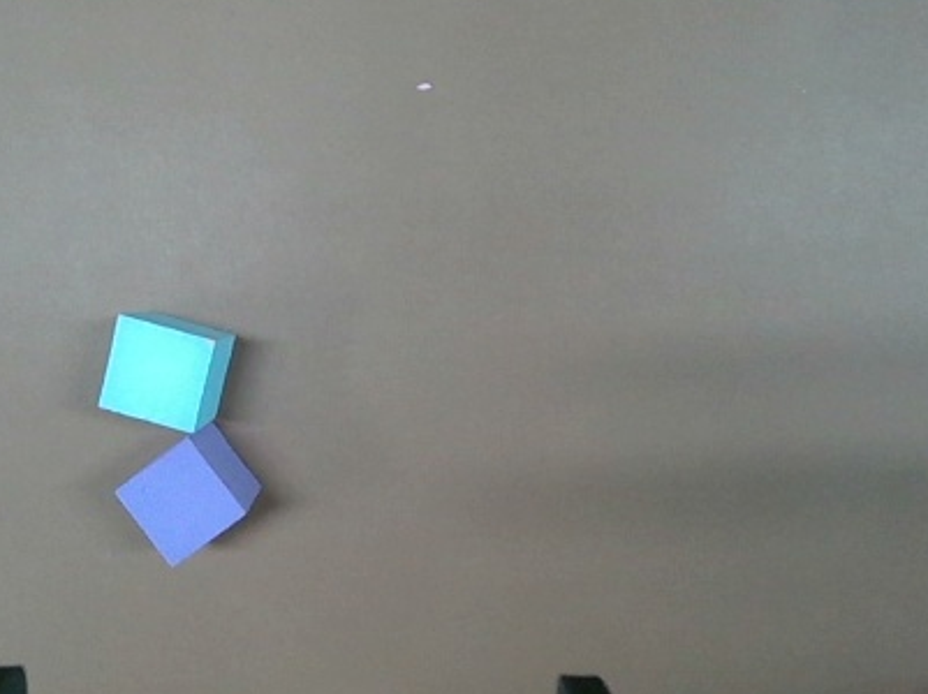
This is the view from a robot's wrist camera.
In this picture, how far from the camera is the purple block at pixel (195, 489)? Measure in cm. A rough figure will do. Just the number.
=> 55
Any idea how wide the purple block at pixel (195, 489) is? Measure in cm. A rough figure will do. Just the number.
=> 7
how wide would u say the light blue block at pixel (170, 362) is
Measure in cm. A rough figure will do. Just the number.
=> 7
How far away does the light blue block at pixel (170, 362) sit from the point where this was shot? Measure in cm. A rough figure will do. Just the number.
=> 54
